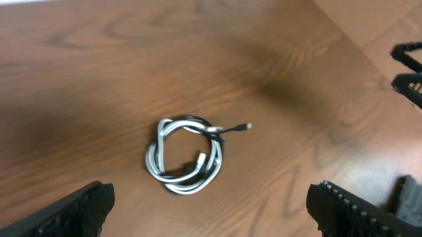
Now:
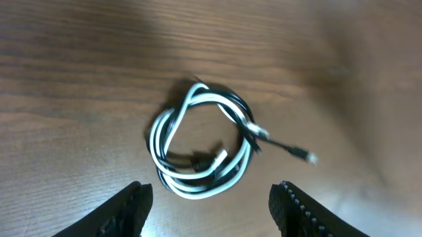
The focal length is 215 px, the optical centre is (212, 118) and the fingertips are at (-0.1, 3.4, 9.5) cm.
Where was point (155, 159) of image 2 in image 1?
[156, 176]
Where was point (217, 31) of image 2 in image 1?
[161, 85]
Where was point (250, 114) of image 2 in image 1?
[208, 123]
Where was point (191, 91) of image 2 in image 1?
[160, 126]
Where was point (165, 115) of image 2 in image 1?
[149, 149]
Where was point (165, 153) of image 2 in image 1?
[163, 172]
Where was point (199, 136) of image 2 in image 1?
[181, 153]
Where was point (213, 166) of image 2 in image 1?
[198, 166]
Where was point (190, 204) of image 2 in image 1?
[195, 198]
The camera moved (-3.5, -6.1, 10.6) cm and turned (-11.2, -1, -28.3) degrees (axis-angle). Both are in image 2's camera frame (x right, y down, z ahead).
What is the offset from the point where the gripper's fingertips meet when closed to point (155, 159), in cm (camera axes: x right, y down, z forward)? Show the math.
Same point in image 1: (156, 176)
Lens distortion: small
Corrected for the turn = (156, 176) rotated by (11.2, 1, 28.3) degrees = (151, 103)
Shift in y = 103 - 159 = -56 px
Pixels from centre = 103 - 118 = -15 px
Depth = (focal length × move down - pixels from centre × move ahead) / shift = (215 × (-6.1) - (-15) × 10.6) / (-56) = (-1311.5 - (-159)) / (-56) = -1152.5 / (-56) = 20.6 cm
Right of the camera = (x - centre x) × depth / focal length = (155 - 212) × 20.6 / 215 = -5.5 cm
Down from the camera = (y - centre y) × depth / focal length = (159 - 118) × 20.6 / 215 = 3.9 cm
From the fingertips = (right, down, depth) - fingertips = (-5.5, 3.9, 20.6) - (-0.1, 3.4, 9.5) = (-5.4, 0.5, 11.1) cm
If I closed now, would that point be between the fingertips? no
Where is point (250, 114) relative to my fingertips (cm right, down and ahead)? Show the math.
Same point in image 1: (208, 123)
Lens distortion: small
Corrected for the turn = (208, 123) rotated by (11.2, 1, 28.3) degrees = (220, 81)
Shift in y = 81 - 114 = -33 px
Pixels from centre = 81 - 118 = -37 px
Depth = (focal length × move down - pixels from centre × move ahead) / shift = (215 × (-6.1) - (-37) × 10.6) / (-33) = (-1311.5 - (-392.2)) / (-33) = -919.3 / (-33) = 27.9 cm
Right of the camera = (x - centre x) × depth / focal length = (250 - 212) × 27.9 / 215 = 4.9 cm
Down from the camera = (y - centre y) × depth / focal length = (114 - 118) × 27.9 / 215 = -0.5 cm
From the fingertips = (right, down, depth) - fingertips = (4.9, -0.5, 27.9) - (-0.1, 3.4, 9.5) = (5.0, -3.9, 18.4) cm
If I closed now, would that point be between the fingertips? no
